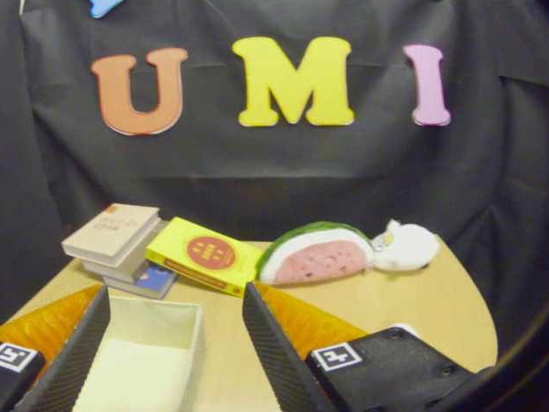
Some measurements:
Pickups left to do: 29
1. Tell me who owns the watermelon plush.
I can't tell from the photo who owns it.
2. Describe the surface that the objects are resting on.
They are resting on a light wood-coloured tabletop with a rounded edge.
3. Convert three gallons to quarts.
Three gallons is equal to 12 quarts.
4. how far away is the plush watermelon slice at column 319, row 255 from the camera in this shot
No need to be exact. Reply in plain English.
Roughly 66 centimeters.
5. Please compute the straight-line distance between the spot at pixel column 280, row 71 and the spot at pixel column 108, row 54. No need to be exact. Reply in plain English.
~57 centimeters
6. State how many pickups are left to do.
29 pickups
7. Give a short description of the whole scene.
A light-coloured table holds a stack of books, a yellow box-like item, a watermelon slice plush, a small white plush and an open pale box. Behind it hangs a black cloth with large colourful letters on it. Gripper fingers with orange parts reach in from the bottom of the view.
